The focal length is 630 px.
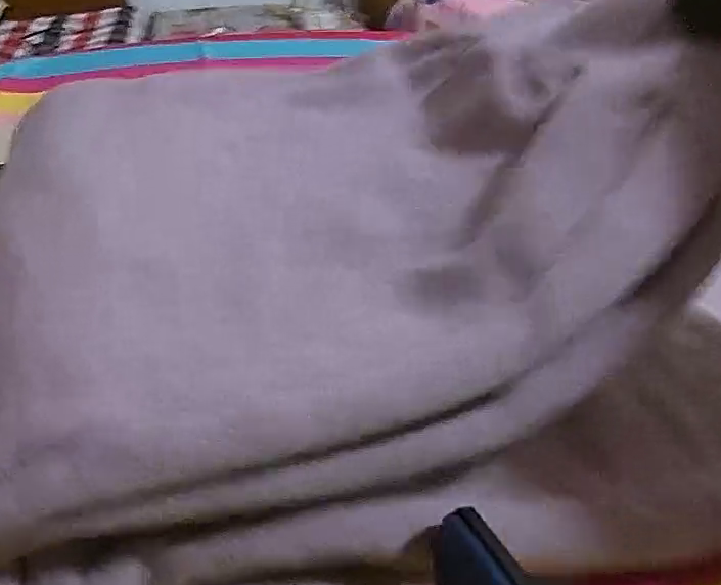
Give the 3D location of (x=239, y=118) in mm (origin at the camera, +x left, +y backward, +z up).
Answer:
(38, -202, 58)

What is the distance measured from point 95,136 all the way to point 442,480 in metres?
0.144

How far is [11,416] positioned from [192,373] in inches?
1.42

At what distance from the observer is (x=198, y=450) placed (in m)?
0.104

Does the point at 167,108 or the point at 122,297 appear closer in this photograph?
the point at 122,297

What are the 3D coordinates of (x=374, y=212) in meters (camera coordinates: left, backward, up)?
(-0.004, -0.163, 0.021)

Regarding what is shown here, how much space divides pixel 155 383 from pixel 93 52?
44.8cm

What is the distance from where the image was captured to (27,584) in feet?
0.339

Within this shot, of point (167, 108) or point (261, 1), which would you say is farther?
point (261, 1)

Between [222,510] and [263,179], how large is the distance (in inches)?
3.80

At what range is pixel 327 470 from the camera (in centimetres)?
11.5

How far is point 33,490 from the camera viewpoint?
3.73 inches

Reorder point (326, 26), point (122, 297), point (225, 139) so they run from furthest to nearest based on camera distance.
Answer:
point (326, 26), point (225, 139), point (122, 297)

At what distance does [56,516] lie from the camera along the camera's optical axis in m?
0.096

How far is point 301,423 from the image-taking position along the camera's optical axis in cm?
11.1

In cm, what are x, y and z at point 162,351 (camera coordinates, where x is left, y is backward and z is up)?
(3.9, -11.9, -1.1)

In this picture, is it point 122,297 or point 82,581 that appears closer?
point 82,581

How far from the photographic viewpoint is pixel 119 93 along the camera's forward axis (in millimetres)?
210

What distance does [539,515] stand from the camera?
0.136m

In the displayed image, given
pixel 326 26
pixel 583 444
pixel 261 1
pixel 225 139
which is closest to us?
pixel 583 444

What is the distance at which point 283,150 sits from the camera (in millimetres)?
187

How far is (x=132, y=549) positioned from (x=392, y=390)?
0.195ft
